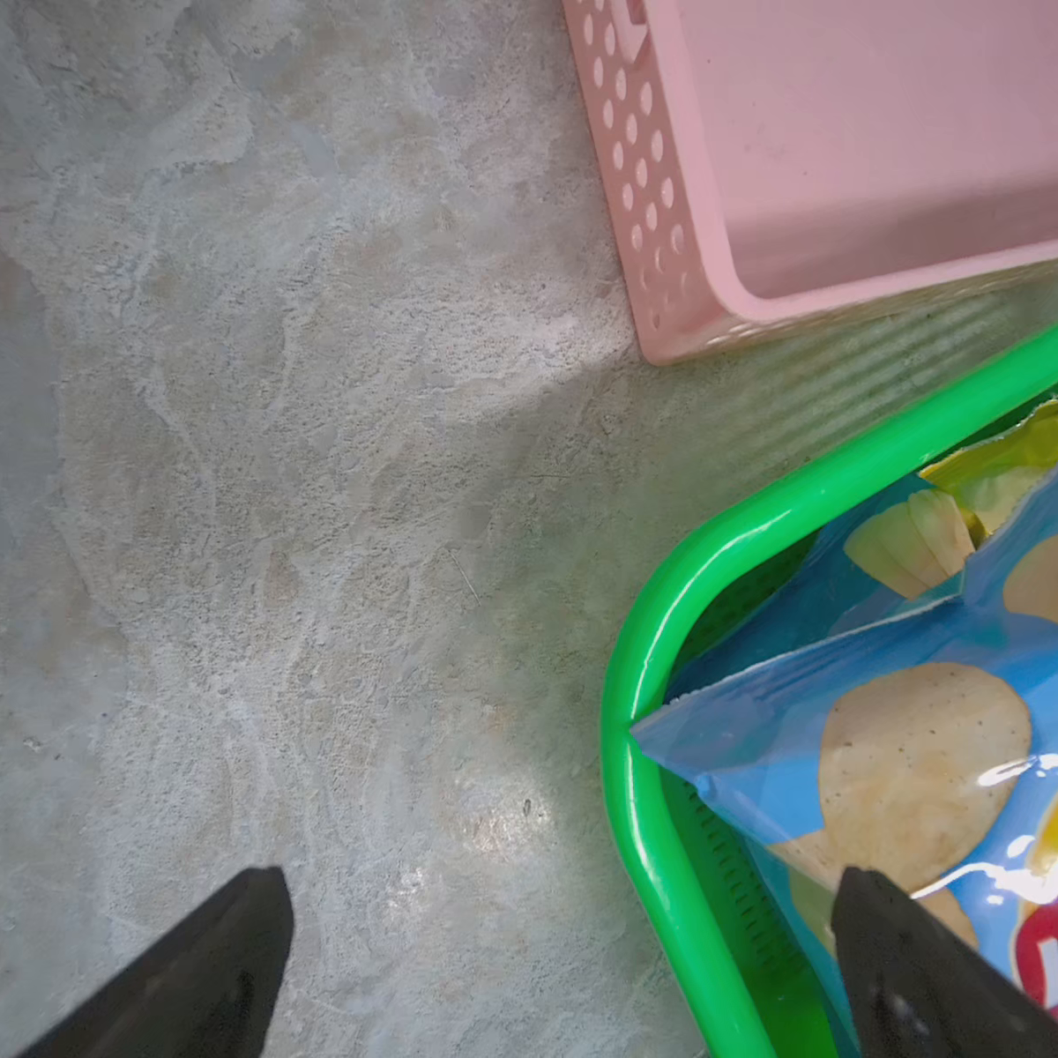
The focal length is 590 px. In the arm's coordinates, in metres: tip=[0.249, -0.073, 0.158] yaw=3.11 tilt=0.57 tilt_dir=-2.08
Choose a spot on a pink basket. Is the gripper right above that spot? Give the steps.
Pink basket: pixel (854, 156)
Spot straight below the gripper: (463, 695)
Offset right in the picture ≈ 0.181 m
Offset up in the picture ≈ 0.230 m
Picture right, in the arm's axes = (cos(yaw), sin(yaw)) = (cos(3.11), sin(3.11)) = (-1.000, 0.032)
Picture up, in the arm's axes = (-sin(yaw), cos(yaw)) = (-0.032, -1.000)
Move = offset right × picture right + offset up × picture up = 0.181 × (-1.000, 0.032) + 0.230 × (-0.032, -1.000) = (-0.188, -0.224) m
Target = tip + move = (0.249, -0.073) + (-0.188, -0.224) = (0.061, -0.297) m
Length of the move = √((-0.188)² + (-0.224)²) = 0.292 m
Lined up (within 0.02 m)? 0.292 ≥ 0.02, so no
